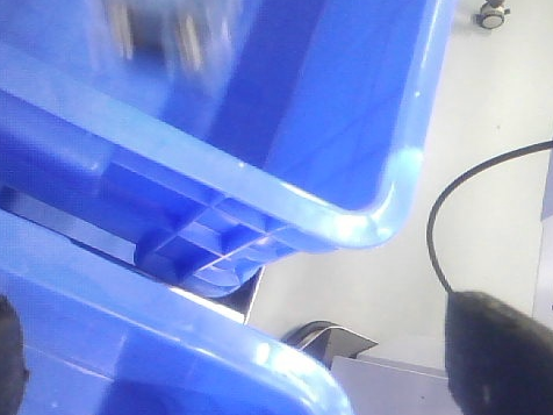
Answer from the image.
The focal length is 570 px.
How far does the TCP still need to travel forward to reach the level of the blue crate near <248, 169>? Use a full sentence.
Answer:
The forward distance from the fingertips along the approach axis to the blue crate near <248, 169> is 9.4 centimeters.
